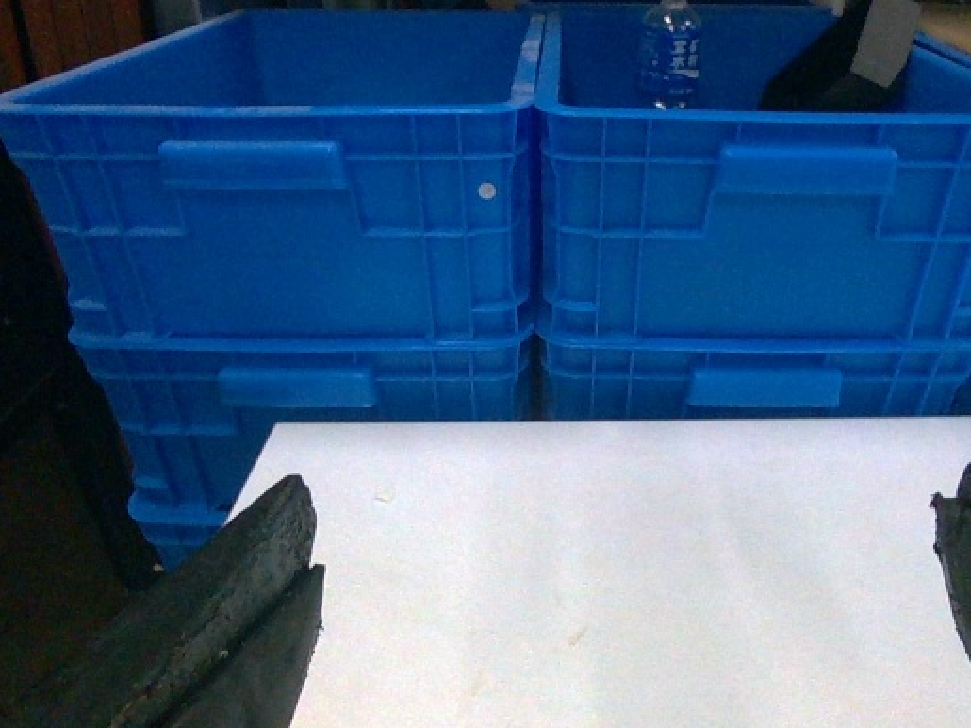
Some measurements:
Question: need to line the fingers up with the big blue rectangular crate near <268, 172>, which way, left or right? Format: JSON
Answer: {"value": "left"}

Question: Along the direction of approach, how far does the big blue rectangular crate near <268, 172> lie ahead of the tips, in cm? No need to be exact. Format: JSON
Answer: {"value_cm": 35}

